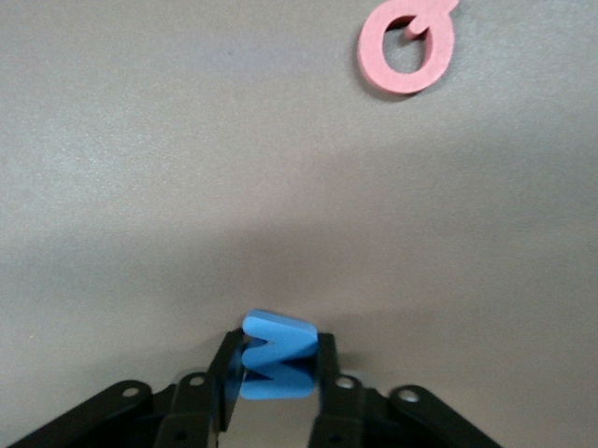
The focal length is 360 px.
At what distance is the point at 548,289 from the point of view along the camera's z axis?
0.14 metres

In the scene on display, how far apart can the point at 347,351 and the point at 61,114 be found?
152mm

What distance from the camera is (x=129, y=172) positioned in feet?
0.48

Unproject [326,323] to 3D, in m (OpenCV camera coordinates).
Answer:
(0.010, 0.040, 0.153)

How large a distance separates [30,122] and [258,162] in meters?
0.09

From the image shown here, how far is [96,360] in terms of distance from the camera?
0.533ft

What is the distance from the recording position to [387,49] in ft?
0.43

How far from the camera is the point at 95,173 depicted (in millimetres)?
146

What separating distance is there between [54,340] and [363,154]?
0.16 metres

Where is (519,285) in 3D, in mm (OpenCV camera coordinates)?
(88, 23, 146)

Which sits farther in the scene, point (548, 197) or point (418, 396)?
point (548, 197)

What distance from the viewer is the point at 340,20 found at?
0.13 metres

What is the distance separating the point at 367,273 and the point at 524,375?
0.267 ft

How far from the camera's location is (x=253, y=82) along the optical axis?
13.6 centimetres

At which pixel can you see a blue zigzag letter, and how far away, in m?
[276, 358], 0.150 m

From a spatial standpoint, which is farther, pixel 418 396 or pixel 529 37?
pixel 529 37

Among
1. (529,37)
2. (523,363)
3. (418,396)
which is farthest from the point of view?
(523,363)

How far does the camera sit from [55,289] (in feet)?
0.52
